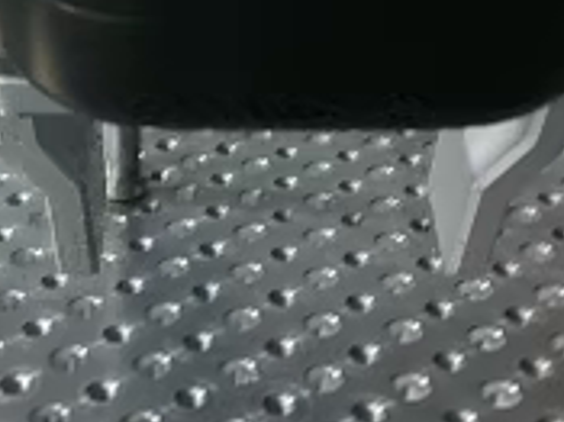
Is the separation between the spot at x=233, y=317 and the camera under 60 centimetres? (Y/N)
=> Y.
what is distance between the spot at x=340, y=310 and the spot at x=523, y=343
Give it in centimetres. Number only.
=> 4.5
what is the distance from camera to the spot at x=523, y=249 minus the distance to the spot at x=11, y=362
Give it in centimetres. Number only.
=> 5.9
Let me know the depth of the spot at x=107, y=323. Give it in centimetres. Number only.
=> 24.0
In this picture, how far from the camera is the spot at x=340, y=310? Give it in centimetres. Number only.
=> 25.1
